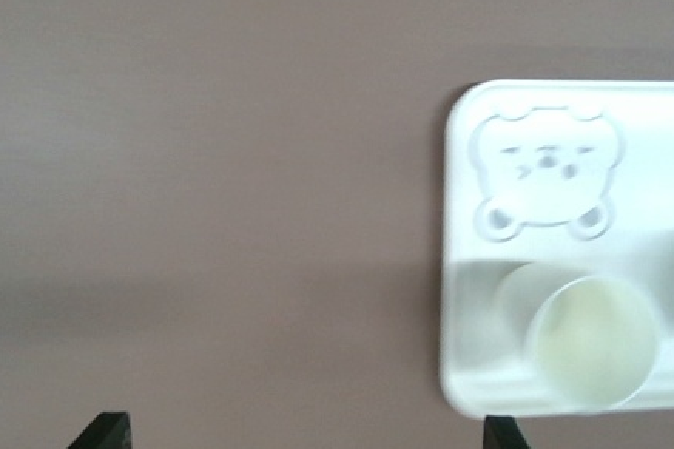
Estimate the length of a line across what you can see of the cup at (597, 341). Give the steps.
Real span ~ 9.1 cm
Edge pixels: (544, 265), (633, 392)
Span in pixels = sqrt((633 - 544)**2 + (392 - 265)**2) = 155 px
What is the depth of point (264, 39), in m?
0.36
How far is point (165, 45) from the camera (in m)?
0.36
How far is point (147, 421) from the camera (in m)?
0.39
